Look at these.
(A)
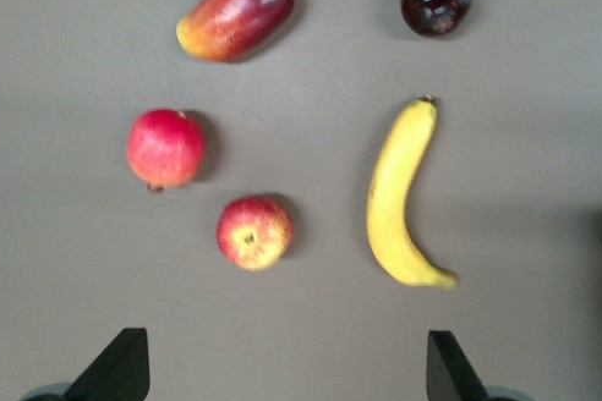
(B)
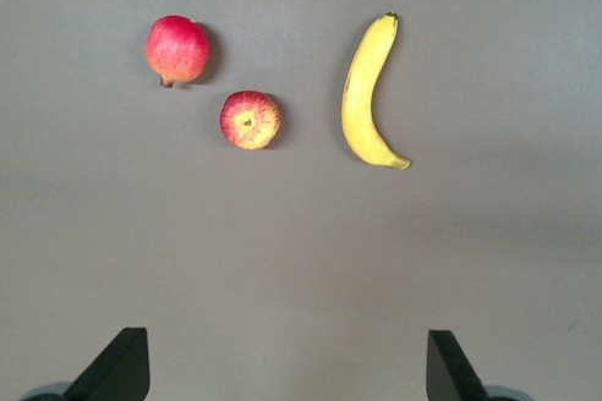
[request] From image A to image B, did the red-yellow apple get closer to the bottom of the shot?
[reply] no
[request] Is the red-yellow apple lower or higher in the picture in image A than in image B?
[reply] lower
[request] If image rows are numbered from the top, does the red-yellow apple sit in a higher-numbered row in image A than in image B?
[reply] yes
